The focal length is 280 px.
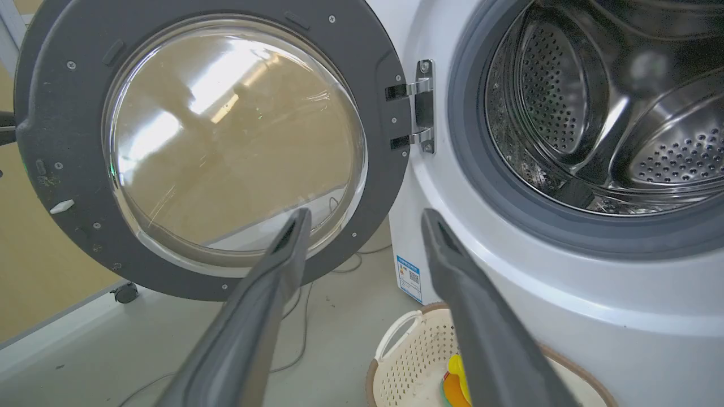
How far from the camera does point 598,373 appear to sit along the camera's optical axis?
1.173 feet

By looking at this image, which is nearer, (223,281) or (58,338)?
(223,281)

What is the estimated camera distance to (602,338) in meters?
0.337

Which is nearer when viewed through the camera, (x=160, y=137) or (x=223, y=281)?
(x=160, y=137)

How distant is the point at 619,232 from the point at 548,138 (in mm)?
421

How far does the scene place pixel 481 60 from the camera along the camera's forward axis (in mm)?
351

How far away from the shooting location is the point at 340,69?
344 mm

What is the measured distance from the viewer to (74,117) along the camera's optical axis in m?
0.269

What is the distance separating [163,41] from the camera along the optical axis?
270mm

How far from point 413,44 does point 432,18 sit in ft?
0.137

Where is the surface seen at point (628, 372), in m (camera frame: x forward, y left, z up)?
(0.324, -0.332, -0.211)

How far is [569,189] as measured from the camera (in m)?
0.576

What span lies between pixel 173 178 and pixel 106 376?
2.169 ft

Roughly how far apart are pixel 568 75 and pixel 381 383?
710 mm

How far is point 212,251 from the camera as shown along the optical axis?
34.6 cm

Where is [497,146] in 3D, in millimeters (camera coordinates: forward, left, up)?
(447, -220, 92)

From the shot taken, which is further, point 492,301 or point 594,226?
point 594,226

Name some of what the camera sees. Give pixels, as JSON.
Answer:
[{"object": "tan wall", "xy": [27, 265]}]
